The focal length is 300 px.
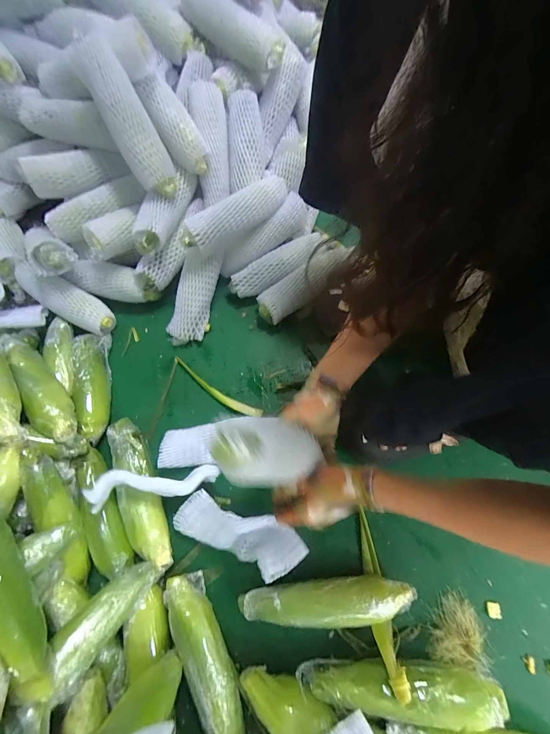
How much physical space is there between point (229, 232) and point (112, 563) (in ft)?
1.881

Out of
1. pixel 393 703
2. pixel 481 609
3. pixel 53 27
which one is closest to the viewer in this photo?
pixel 393 703

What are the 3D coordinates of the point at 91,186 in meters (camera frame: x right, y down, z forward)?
(-0.357, -0.351, 0.580)

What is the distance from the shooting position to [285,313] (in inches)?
23.30

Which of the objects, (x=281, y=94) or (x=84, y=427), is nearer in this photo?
(x=84, y=427)

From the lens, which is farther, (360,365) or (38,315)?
(38,315)

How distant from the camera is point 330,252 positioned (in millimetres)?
595

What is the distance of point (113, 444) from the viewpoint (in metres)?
0.505

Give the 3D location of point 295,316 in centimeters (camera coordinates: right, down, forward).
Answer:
(4.1, -10.0, 59.9)

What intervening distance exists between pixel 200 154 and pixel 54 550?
0.675 metres

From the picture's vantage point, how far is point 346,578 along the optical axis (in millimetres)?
433

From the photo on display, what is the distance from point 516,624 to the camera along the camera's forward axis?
0.424m

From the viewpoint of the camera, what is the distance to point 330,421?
0.431 meters

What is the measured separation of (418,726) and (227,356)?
58.2cm

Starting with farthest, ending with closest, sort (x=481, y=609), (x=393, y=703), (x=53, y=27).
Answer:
(x=53, y=27), (x=481, y=609), (x=393, y=703)

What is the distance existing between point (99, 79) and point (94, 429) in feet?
1.804

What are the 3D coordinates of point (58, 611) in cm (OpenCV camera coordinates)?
(-28.8, 32.4, 39.5)

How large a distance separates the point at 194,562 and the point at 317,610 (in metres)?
0.198

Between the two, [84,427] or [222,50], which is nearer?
[84,427]

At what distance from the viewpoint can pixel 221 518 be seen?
0.443m

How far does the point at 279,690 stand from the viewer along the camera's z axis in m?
0.384

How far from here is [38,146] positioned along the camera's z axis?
22.26 inches

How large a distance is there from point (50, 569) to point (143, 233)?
526 mm
